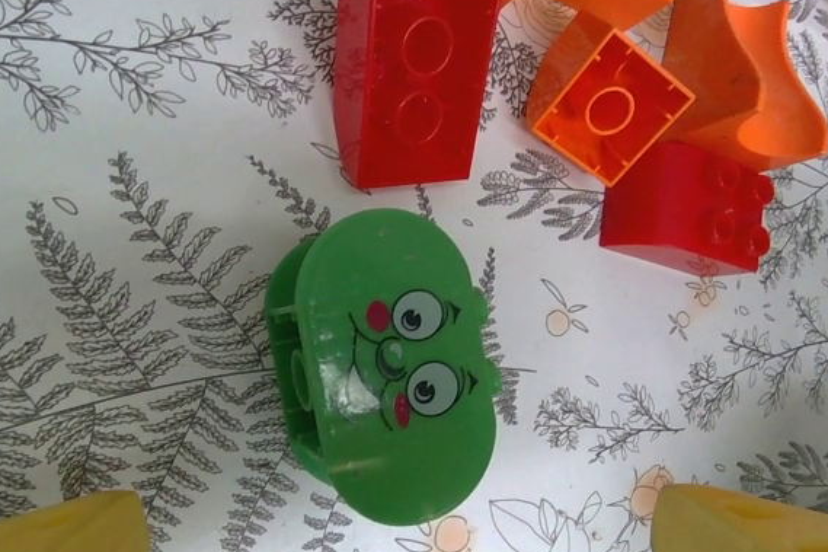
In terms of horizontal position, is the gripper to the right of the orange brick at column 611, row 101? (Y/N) N
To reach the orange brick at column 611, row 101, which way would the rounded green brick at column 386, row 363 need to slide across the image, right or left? right
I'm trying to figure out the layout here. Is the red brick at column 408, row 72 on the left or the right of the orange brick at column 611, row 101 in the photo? left
